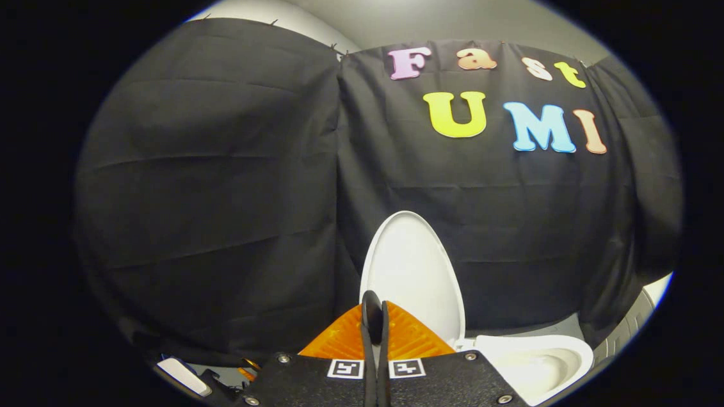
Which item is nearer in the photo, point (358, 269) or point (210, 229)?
point (210, 229)

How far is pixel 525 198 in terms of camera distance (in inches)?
27.42

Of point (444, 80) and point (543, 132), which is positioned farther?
point (444, 80)

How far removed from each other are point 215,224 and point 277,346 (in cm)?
55.4

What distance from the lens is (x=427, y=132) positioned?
2.899 ft

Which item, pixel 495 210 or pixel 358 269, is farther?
pixel 358 269

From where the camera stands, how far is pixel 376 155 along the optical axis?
37.90 inches

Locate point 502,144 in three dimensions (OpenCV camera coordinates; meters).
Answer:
(0.606, -0.315, 0.743)

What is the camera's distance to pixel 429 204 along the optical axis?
2.865 ft

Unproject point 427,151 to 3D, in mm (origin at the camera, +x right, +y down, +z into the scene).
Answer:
(289, -269, 881)

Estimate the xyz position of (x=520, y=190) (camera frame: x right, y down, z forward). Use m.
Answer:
(0.665, -0.078, 0.707)

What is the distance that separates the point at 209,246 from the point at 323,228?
1.592 ft

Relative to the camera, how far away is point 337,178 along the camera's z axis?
100.1 centimetres

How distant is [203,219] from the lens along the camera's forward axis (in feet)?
1.598

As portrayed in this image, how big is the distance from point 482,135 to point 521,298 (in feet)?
2.949

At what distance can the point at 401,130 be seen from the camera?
0.931 meters

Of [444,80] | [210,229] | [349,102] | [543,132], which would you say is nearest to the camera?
[210,229]

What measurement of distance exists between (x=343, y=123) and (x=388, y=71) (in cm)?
45.3

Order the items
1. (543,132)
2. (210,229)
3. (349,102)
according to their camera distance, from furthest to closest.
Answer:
(349,102), (543,132), (210,229)

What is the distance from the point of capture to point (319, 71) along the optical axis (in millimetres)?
915

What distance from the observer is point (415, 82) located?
910 millimetres

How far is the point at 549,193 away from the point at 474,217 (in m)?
0.390

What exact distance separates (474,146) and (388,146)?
39.7 centimetres
